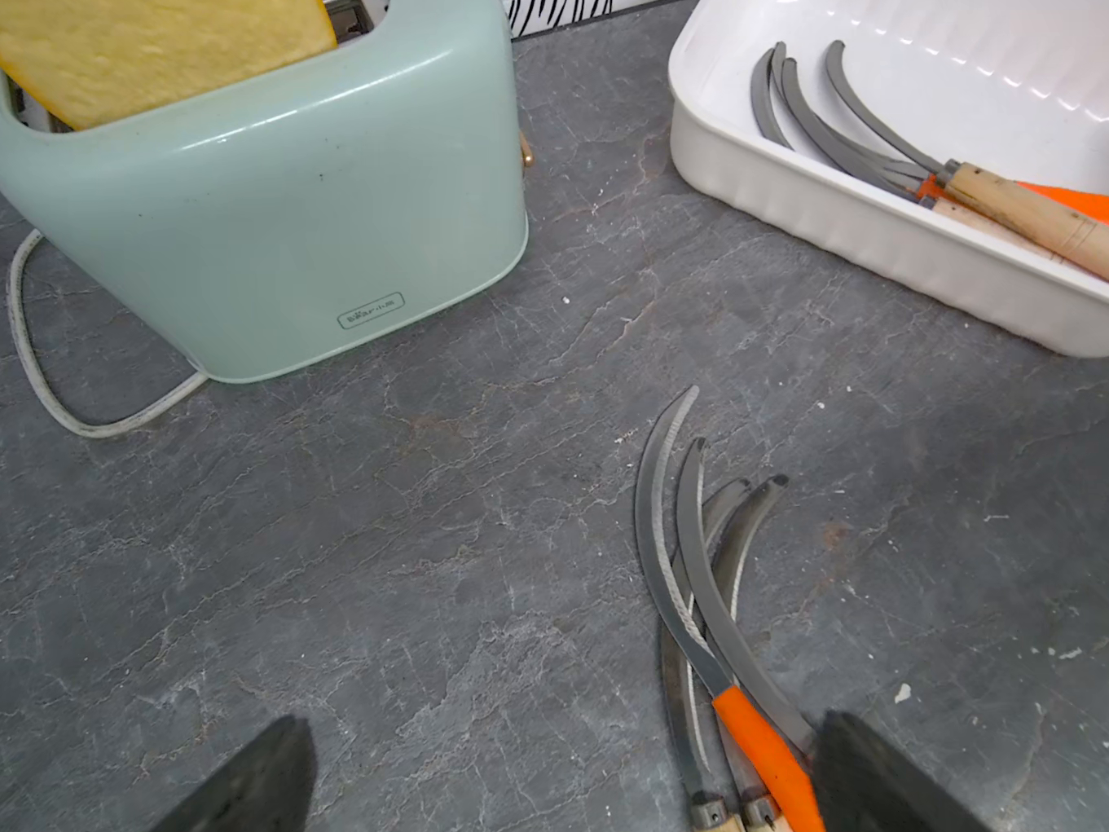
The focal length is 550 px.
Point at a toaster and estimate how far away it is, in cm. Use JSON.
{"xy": [294, 211], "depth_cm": 24.5}
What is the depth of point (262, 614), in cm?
30.3
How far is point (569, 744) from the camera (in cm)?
28.4
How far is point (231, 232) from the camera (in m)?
0.24
